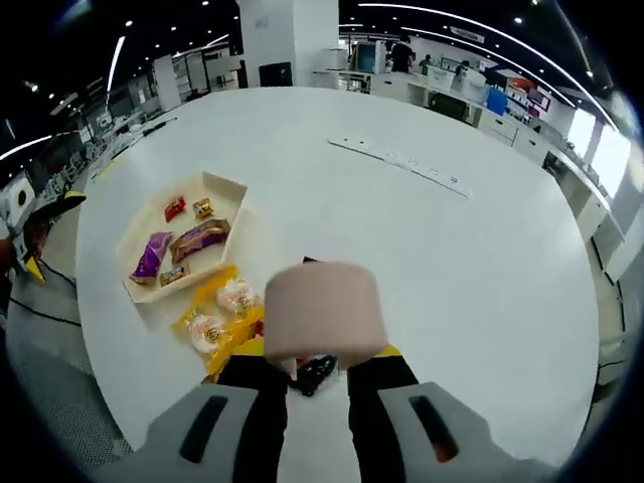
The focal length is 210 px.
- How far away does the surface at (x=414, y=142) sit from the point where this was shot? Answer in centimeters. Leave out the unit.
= 42.0
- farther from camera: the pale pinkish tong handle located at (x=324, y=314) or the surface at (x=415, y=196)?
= surface at (x=415, y=196)
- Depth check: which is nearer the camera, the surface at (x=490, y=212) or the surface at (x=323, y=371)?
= surface at (x=323, y=371)
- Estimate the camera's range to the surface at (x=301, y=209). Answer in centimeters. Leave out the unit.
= 27.4
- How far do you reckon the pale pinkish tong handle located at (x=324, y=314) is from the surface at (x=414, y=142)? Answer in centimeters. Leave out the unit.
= 49.7
